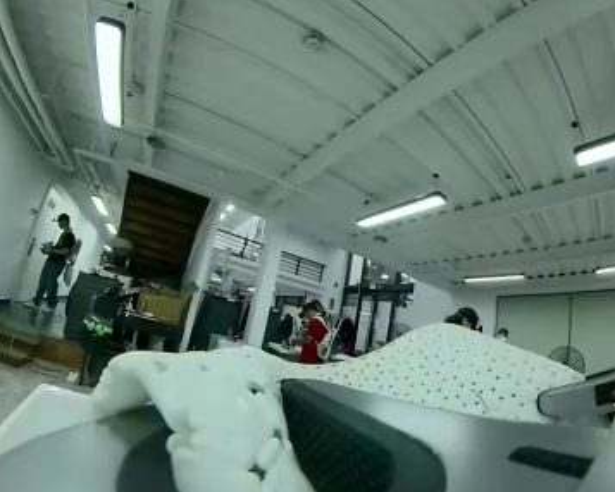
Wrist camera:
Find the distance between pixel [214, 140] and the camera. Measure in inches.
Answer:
approximately 103.7 inches
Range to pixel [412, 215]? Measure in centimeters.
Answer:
approximately 371.6 centimeters
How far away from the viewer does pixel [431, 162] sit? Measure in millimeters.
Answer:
approximately 2450 millimeters
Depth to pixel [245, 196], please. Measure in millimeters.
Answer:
approximately 3628 millimeters
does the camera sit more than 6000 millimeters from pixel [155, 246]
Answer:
no
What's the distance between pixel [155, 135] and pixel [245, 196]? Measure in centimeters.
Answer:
approximately 157.0 centimeters
